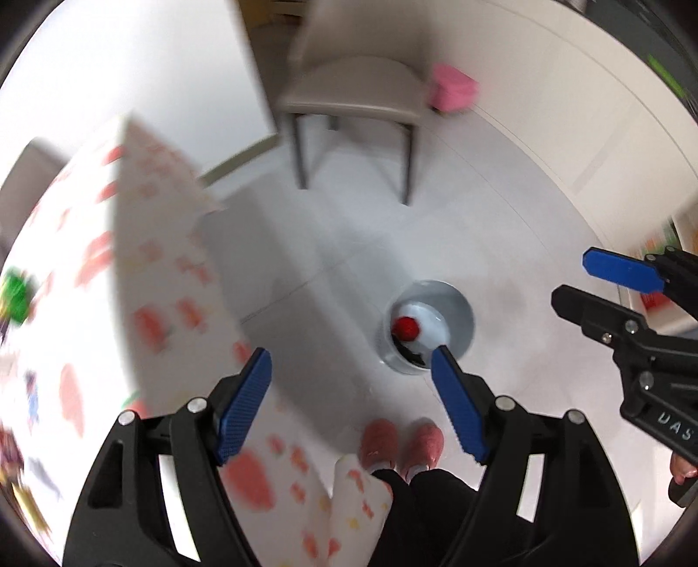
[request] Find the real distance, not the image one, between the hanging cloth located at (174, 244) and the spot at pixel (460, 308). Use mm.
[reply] 646 mm
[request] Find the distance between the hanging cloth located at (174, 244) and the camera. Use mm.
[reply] 337 mm
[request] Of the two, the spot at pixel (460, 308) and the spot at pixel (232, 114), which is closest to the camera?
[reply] the spot at pixel (460, 308)
